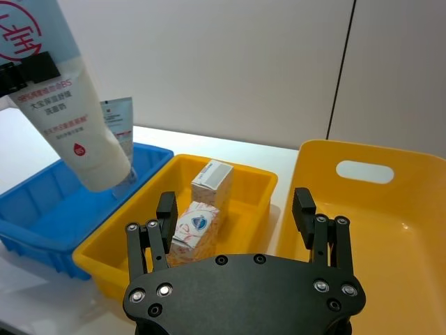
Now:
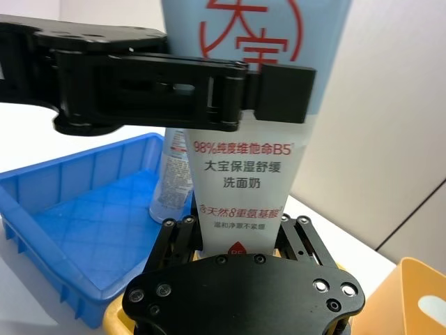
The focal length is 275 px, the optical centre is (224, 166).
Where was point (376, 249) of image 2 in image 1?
hidden
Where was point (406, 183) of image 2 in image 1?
[309, 88]
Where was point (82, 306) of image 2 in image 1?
[70, 266]
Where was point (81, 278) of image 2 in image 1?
[54, 243]
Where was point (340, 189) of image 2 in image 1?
[268, 117]
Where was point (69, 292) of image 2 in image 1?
[59, 262]
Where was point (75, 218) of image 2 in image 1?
[55, 221]
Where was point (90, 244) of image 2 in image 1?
[71, 233]
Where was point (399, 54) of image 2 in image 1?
out of view
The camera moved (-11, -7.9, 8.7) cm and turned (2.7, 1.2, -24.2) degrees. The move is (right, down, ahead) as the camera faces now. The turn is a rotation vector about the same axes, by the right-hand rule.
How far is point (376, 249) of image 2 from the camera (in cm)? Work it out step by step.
Match in image 1: hidden, so can't triangulate
Depth ≈ 53.5 cm
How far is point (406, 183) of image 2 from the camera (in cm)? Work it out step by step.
Match in image 1: (309, 88)
Lens distortion: small
Corrected for the turn = (309, 88) rotated by (-2.7, -1.2, 24.2) degrees = (324, 142)
Disparity in x = 324 − 406 = -82 px
Pixels from centre = 324 − 224 = 100 px
Depth = (focal length × move right − pixels from centre × move ahead) / disparity = (275 × (-11) − 100 × 8.7) / (-82) = (-3025 − 870) / (-82) = -3895 / (-82) = 47.5 cm
